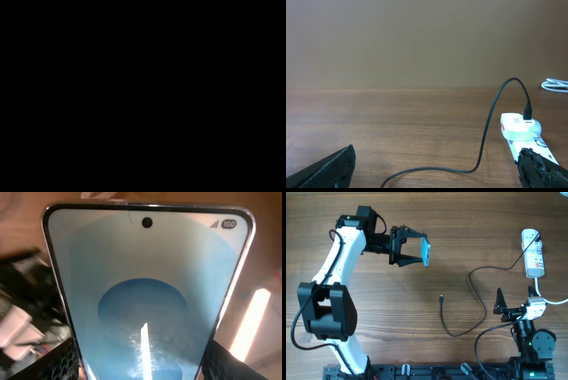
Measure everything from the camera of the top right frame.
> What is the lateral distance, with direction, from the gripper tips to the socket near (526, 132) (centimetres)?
right: 17.0
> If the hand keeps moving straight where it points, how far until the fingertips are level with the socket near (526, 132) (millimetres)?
191
